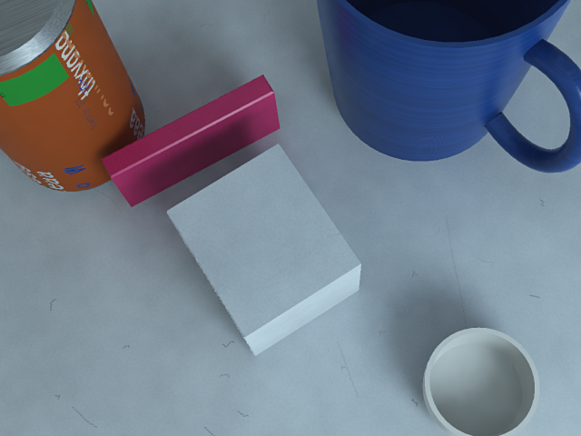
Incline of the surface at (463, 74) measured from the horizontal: 87 deg
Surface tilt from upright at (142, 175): 0 deg
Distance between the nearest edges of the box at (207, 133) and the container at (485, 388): 127 mm
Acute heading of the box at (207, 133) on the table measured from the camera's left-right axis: 29 deg
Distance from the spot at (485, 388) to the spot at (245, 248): 119 mm
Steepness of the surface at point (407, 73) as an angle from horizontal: 87 deg
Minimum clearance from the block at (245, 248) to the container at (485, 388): 43 mm
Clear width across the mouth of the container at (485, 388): 42 mm
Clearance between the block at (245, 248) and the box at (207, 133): 25 mm
